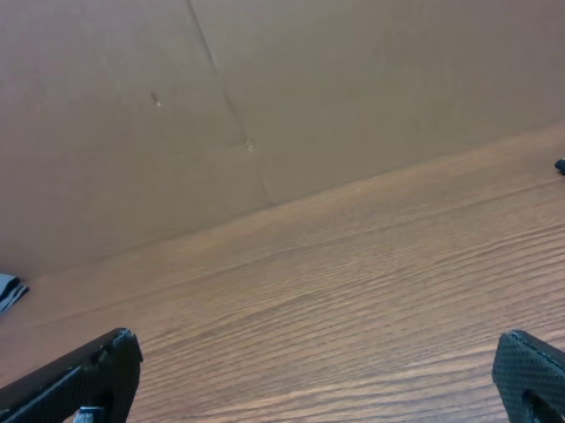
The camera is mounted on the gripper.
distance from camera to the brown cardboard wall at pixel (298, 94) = 56 centimeters
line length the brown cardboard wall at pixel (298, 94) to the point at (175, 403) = 42 centimeters
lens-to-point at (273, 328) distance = 39 centimeters
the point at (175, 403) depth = 35 centimeters
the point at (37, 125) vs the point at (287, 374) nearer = The point at (287, 374)
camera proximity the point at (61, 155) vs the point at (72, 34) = The point at (72, 34)
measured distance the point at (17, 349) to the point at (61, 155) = 29 centimeters
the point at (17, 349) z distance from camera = 54 centimeters
